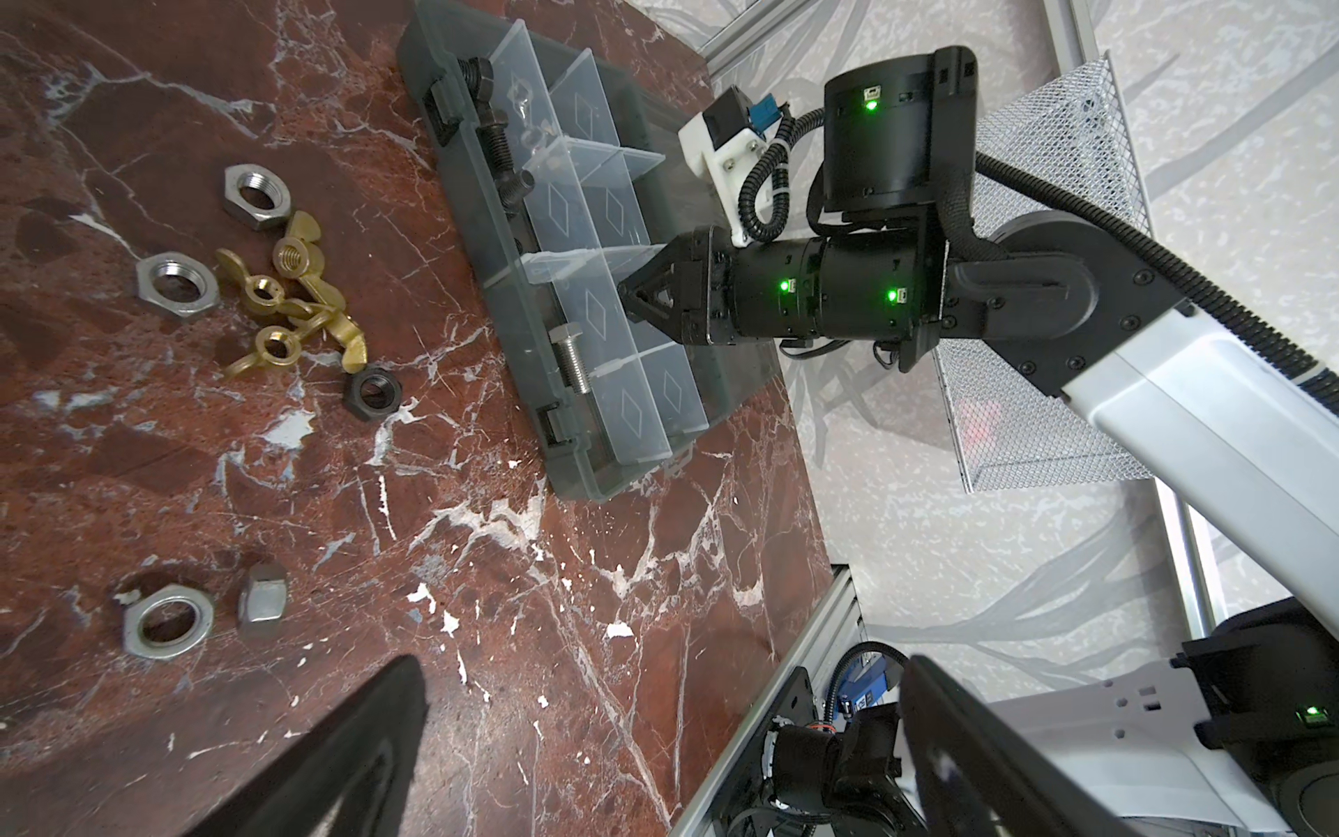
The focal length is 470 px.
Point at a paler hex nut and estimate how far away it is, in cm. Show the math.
Pixel: (248, 176)
Opposite edges: (252, 164), (262, 228)
Size in pixels = sqrt((262 - 252)^2 + (228 - 164)^2) = 65 px
Physical size ≈ 2.9 cm
Depth = focal length * physical size / size in pixels = 470 * 2.9 / 65 = 21.0 cm
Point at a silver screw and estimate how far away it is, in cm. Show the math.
Pixel: (565, 335)
Opposite edges: (563, 324), (586, 393)
Size in pixels = sqrt((586 - 563)^2 + (393 - 324)^2) = 73 px
Physical size ≈ 5.0 cm
Depth = focal length * physical size / size in pixels = 470 * 5.0 / 73 = 32.2 cm
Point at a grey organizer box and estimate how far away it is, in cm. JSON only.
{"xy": [551, 259], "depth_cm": 29.7}
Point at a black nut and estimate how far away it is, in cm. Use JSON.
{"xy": [374, 393], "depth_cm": 25.3}
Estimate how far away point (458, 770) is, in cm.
25.3
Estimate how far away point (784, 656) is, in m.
0.530
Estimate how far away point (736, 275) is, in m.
0.291
